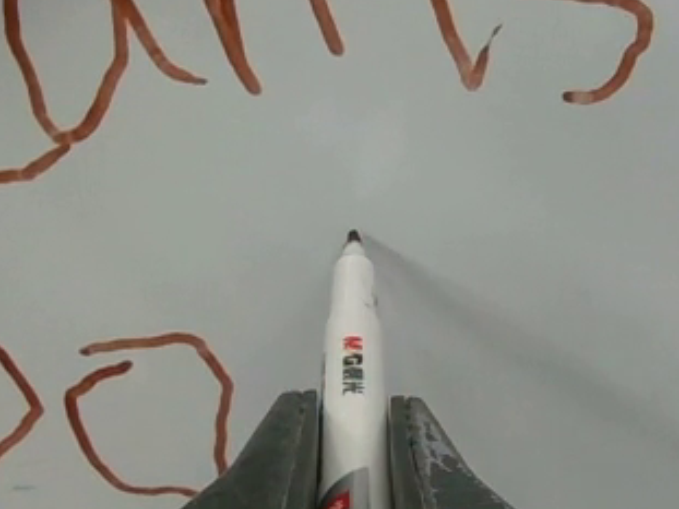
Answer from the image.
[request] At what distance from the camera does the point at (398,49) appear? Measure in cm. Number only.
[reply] 18.1
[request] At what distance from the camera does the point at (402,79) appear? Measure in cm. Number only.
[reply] 18.3
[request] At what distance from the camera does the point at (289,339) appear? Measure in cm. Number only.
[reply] 21.1
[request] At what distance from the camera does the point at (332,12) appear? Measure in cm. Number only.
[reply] 17.9
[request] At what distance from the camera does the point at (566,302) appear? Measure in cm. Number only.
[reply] 20.1
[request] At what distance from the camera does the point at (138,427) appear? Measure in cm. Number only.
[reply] 22.6
